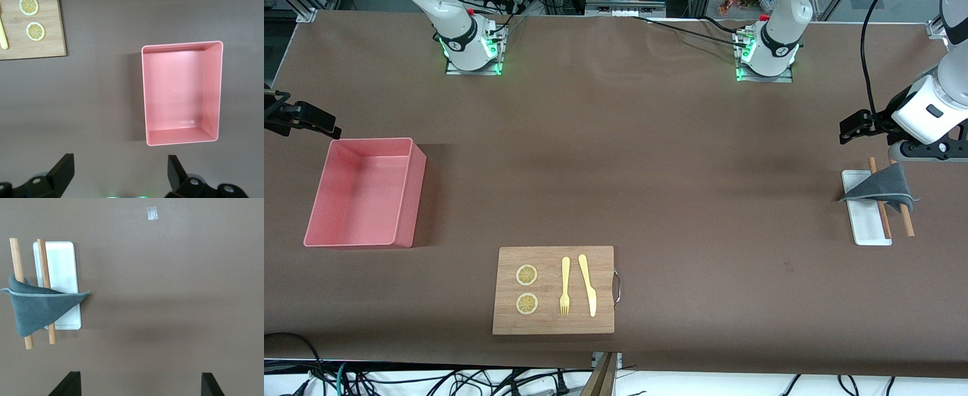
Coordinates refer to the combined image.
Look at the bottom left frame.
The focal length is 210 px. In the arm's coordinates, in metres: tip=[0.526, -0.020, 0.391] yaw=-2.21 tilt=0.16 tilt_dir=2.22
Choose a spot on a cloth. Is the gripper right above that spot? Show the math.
Cloth: pixel (36, 307)
Where the gripper would land: (157, 286)
Error right in the image ≈ -0.257 m
Error up in the image ≈ -0.018 m
Image right, in the arm's axes = (cos(yaw), sin(yaw)) = (cos(-2.21), sin(-2.21)) = (-0.597, -0.803)
Image up, in the arm's axes = (-sin(yaw), cos(yaw)) = (0.803, -0.597)
Move = error right × image right + error up × image up = -0.257 × (-0.597, -0.803) + (-0.018) × (0.803, -0.597) = (0.139, 0.217) m
New position = tip + move = (0.526, -0.020) + (0.139, 0.217) = (0.665, 0.197) m
Distance to move = √(0.139² + 0.217²) = 0.258 m
Lined up (within 0.02 m)? 0.258 ≥ 0.02, so no
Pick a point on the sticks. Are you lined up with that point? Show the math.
Sticks: pixel (17, 257)
Where the gripper would land: (157, 286)
Error right in the image ≈ -0.281 m
Error up in the image ≈ 0.089 m
Image right, in the arm's axes = (cos(yaw), sin(yaw)) = (cos(-2.21), sin(-2.21)) = (-0.597, -0.803)
Image up, in the arm's axes = (-sin(yaw), cos(yaw)) = (0.803, -0.597)
Move = error right × image right + error up × image up = -0.281 × (-0.597, -0.803) + 0.089 × (0.803, -0.597) = (0.239, 0.173) m
New position = tip + move = (0.526, -0.020) + (0.239, 0.173) = (0.765, 0.153) m
Distance to move = √(0.239² + 0.173²) = 0.295 m
Lined up (within 0.02 m)? 0.295 ≥ 0.02, so no
